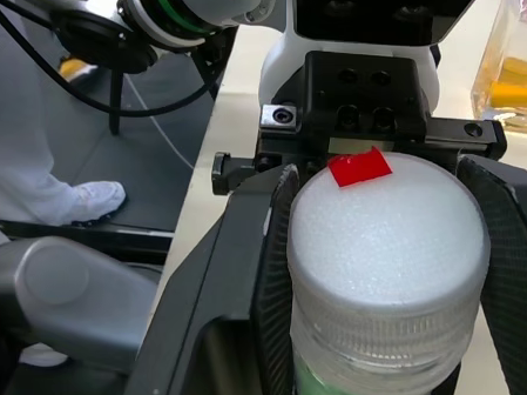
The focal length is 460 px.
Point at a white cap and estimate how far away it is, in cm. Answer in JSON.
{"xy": [387, 253], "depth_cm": 7.7}
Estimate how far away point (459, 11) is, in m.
0.101
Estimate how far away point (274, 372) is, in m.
0.068
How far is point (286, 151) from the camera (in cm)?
12.8
